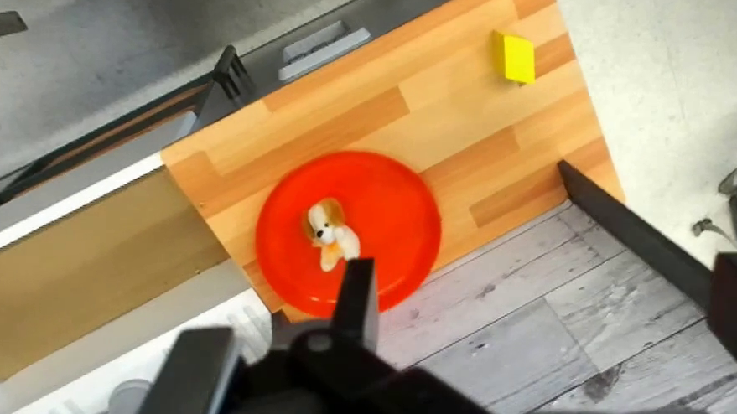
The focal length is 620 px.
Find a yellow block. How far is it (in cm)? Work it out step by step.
Position in the image: (516, 59)
Edge pixels: (512, 33), (514, 82)
Size in the image = √((514 - 512)² + (82 - 33)²) = 49 px
Actual size ≈ 4.2 cm
Depth = focal length × actual size / size in the image = 620 × 4.2 / 49 = 53.1 cm
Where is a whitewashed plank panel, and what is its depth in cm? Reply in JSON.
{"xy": [510, 335], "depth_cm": 51.7}
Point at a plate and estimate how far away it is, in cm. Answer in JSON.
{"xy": [395, 226], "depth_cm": 60.8}
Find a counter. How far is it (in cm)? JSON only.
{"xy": [433, 88], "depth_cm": 58.2}
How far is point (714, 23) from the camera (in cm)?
120.6
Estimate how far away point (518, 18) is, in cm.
57.4
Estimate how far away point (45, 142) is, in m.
1.015
